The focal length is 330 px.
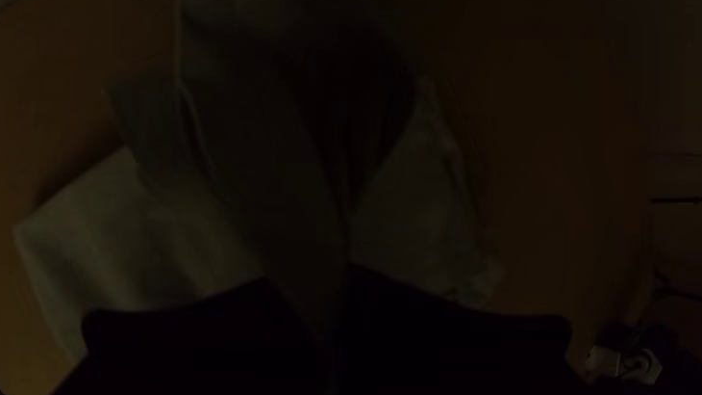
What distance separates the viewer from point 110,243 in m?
0.17

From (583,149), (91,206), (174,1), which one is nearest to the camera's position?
(91,206)

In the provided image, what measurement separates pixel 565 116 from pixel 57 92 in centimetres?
54.7

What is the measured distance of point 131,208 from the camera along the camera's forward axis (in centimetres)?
17.2

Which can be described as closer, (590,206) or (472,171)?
(472,171)

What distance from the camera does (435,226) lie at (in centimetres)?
23.0

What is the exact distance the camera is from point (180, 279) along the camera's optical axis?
0.18m

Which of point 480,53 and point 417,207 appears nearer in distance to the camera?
point 417,207

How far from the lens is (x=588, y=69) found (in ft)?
1.29

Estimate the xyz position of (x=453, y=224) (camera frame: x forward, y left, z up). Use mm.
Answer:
(231, -73, -20)

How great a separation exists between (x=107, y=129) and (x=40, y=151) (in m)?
0.07

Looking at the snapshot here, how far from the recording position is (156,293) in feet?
0.57

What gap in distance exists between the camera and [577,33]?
393 millimetres

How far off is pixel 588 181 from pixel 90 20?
1.945 ft

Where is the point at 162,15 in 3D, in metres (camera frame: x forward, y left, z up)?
(0.202, 0.146, 0.142)

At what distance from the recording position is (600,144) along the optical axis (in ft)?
1.29

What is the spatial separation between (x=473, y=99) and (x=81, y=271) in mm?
353

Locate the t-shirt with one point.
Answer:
(270,109)
